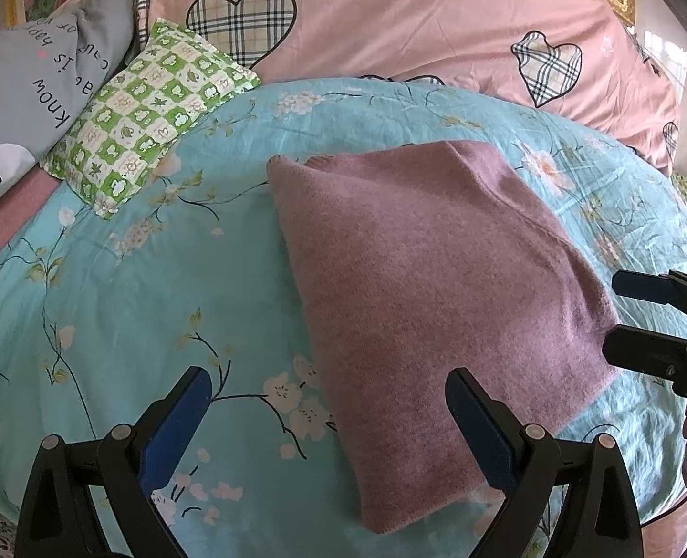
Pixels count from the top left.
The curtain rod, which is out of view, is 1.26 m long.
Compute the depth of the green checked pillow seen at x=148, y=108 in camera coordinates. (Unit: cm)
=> 32.2 cm.
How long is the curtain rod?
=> 1.26 m
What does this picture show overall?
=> Black robotic gripper fingers reach over a bed where a piece of soft mauve fabric is laid out, with pillows and bedding around it.
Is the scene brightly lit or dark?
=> Brightly lit
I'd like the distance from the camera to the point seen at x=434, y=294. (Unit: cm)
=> 15.0 cm.
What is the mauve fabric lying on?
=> It is lying on a turquoise floral bed cover.
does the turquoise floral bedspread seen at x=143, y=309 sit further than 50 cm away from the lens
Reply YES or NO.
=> NO.
